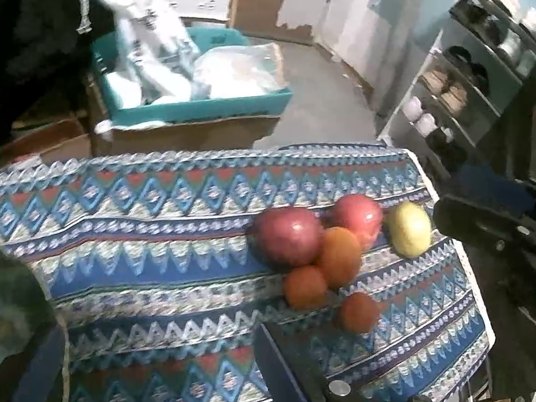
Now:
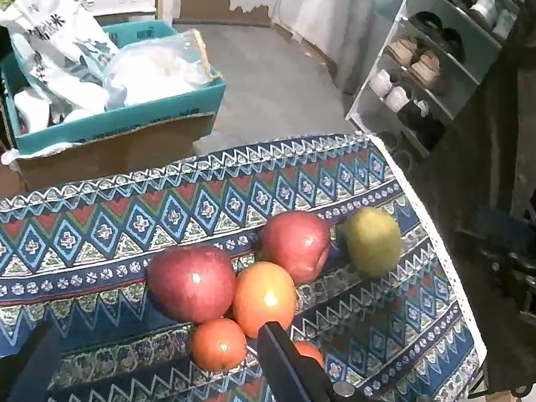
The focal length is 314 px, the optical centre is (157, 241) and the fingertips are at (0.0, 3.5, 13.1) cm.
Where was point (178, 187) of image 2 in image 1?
[270, 166]
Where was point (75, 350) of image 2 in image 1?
[193, 283]
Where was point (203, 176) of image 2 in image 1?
[287, 161]
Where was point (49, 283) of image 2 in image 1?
[168, 227]
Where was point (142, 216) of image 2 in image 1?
[242, 184]
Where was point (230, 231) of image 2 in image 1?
[305, 208]
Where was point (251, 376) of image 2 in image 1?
[324, 319]
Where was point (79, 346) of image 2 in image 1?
[196, 280]
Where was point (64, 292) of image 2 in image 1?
[181, 235]
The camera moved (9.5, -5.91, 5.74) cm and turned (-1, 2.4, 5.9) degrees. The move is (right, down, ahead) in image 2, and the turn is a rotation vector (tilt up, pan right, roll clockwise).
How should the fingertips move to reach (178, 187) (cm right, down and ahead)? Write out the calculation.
Match in image 1: (270, 166)
Lens distortion: too large to triangulate
Depth by eye ≈ 31.5 cm
Right of the camera = (x - centre x) × depth / focal length = (178 - 157) × 31.5 / 314 = 2.1 cm
Down from the camera = (y - centre y) × depth / focal length = (187 - 241) × 31.5 / 314 = -5.4 cm
Offset = (right, down, depth) - fingertips = (2.1, -5.4, 31.5) - (0.0, 3.5, 13.1) = (2.1, -8.9, 18.4) cm
Between the fingers? no
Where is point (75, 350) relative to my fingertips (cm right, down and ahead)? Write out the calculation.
Match in image 1: (193, 283)
Lens distortion: small
With the camera's turn undone = (193, 283) rotated by (1, -2.4, -5.9) degrees = (184, 274)
Shift in x = 184 - 75 = 109 px
Pixels from centre = 184 - 157 = 27 px
Depth = (focal length × move right - pixels from centre × move ahead) / shift = (314 × 9.5 - 27 × 5.74) / 109 = (2983 - 154.98) / 109 = 2828.02 / 109 = 25.9 cm
Right of the camera ≈ -7.2 cm
Down from the camera ≈ 9.7 cm
Offset = (right, down, depth) - fingertips = (-7.2, 9.7, 25.9) - (0.0, 3.5, 13.1) = (-7.2, 6.2, 12.8) cm
Between the fingers? no
